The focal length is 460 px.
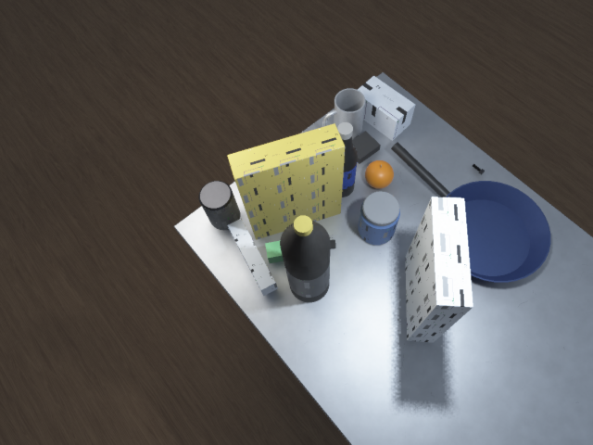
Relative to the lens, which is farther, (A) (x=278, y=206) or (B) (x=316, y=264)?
(A) (x=278, y=206)

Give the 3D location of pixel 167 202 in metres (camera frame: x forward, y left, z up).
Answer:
(1.979, 0.553, 0.085)

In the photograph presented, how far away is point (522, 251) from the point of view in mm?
1015

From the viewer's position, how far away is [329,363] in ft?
3.094

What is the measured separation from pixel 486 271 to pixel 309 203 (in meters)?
0.410

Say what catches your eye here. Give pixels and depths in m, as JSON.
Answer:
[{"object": "box", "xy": [291, 179], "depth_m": 0.877}, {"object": "mug", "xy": [348, 104], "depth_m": 1.155}, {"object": "pan", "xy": [496, 225], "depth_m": 1.044}]

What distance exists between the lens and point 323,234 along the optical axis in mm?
791

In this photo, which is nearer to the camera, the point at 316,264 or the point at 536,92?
the point at 316,264

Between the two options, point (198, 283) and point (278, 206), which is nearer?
point (278, 206)

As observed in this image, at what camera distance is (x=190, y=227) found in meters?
1.091

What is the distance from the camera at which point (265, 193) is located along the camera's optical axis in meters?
0.893

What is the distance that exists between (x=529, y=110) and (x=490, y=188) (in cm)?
125.1

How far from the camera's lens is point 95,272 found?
6.111 feet

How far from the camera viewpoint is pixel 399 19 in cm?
234.9

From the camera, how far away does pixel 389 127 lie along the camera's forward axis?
112.7 cm

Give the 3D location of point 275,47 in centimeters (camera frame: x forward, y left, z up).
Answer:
(231.6, 10.4, 87.4)

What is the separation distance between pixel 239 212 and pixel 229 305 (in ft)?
2.563

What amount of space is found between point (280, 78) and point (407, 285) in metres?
1.530
